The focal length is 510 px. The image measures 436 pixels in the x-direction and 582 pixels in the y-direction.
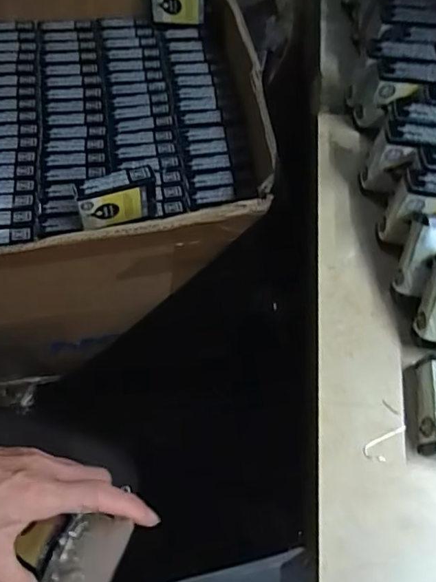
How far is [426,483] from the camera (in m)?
0.304

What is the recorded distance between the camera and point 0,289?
0.454 meters

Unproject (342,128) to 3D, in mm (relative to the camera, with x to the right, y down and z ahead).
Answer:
(99, -132, 416)

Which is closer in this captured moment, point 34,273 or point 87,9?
point 34,273

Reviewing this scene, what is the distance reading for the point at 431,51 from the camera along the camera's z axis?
384 millimetres

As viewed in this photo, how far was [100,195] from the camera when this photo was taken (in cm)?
43.4

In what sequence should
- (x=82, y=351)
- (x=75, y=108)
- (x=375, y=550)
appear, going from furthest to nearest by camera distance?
1. (x=82, y=351)
2. (x=75, y=108)
3. (x=375, y=550)

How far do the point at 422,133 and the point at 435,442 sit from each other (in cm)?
19.2

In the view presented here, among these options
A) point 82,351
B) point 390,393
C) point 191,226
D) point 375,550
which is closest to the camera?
point 375,550

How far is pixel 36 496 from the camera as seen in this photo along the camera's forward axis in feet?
1.052

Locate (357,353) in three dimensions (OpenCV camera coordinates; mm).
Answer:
(86, 38, 336)

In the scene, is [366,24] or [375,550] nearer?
[375,550]

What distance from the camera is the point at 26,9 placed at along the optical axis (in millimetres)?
592

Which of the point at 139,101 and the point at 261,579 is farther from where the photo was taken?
the point at 139,101

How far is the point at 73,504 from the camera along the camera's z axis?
324 mm

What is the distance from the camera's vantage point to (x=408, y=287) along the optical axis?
1.106 feet

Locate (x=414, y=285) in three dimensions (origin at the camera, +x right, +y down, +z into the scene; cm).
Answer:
(12.2, -0.5, 33.5)

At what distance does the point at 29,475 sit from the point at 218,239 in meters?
0.243

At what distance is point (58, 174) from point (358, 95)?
11.53 inches

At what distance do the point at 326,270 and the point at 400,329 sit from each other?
0.059 m

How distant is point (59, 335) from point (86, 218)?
200 millimetres

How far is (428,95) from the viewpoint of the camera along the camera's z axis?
1.200ft

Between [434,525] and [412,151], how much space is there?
0.734 feet
